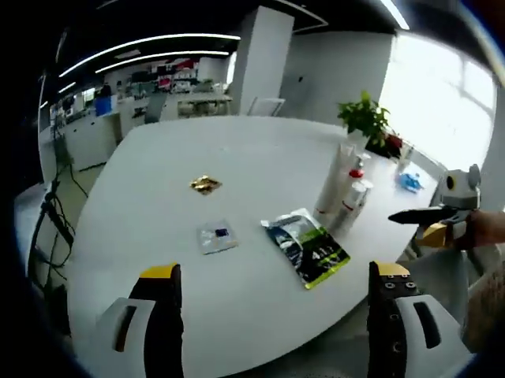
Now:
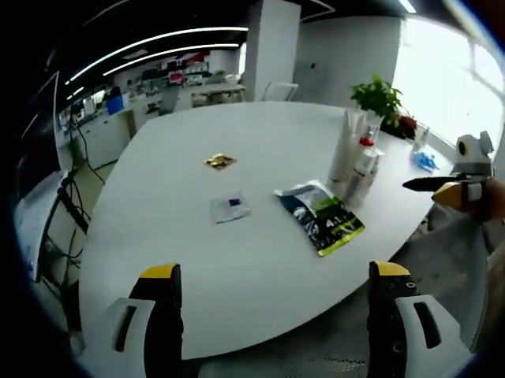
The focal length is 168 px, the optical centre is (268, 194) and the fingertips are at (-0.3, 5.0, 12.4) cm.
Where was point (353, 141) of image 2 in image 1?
[343, 174]
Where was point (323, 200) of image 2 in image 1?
[310, 231]
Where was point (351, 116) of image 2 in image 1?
[343, 148]
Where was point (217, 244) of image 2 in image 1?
[205, 276]
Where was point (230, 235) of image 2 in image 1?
[217, 266]
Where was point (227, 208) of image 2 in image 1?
[214, 238]
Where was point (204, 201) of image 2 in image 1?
[190, 229]
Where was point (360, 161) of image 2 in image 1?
[349, 195]
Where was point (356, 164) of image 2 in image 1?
[345, 197]
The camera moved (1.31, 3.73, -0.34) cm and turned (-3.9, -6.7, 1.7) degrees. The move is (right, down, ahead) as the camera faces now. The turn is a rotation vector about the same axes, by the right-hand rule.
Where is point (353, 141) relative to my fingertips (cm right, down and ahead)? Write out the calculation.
In image 1: (343, 174)
Lens distortion: too large to triangulate
Depth by eye: about 27.1 cm
Right of the camera: about 15.6 cm
Down from the camera: about -9.8 cm
From the fingertips = (right, down, depth) - fingertips = (15.6, -9.8, 27.1) - (-0.3, 5.0, 12.4) = (15.9, -14.8, 14.7) cm
Between the fingers? no
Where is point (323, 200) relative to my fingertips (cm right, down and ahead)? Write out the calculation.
In image 1: (310, 231)
Lens distortion: too large to triangulate
Depth by eye: about 32.5 cm
Right of the camera: about 11.1 cm
Down from the camera: about 1.2 cm
From the fingertips = (right, down, depth) - fingertips = (11.1, 1.2, 32.5) - (-0.3, 5.0, 12.4) = (11.4, -3.8, 20.1) cm
Between the fingers? no
